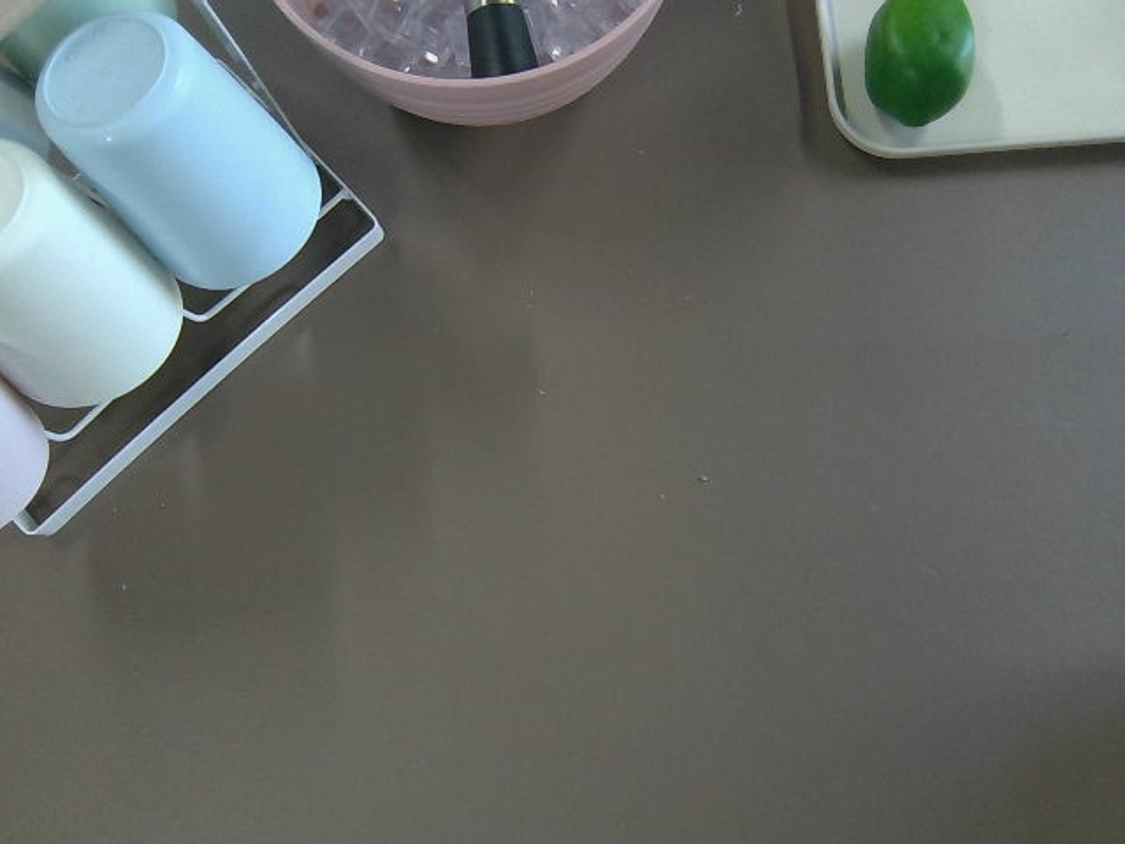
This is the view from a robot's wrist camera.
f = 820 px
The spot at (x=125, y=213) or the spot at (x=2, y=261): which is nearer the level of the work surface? the spot at (x=125, y=213)
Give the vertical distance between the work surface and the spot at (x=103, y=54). 14.9cm
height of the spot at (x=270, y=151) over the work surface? 11.1cm
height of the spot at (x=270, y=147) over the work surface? 11.1cm
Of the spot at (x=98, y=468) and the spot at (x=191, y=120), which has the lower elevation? the spot at (x=98, y=468)
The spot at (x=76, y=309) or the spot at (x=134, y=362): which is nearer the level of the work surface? the spot at (x=134, y=362)
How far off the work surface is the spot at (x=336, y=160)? 0.0cm
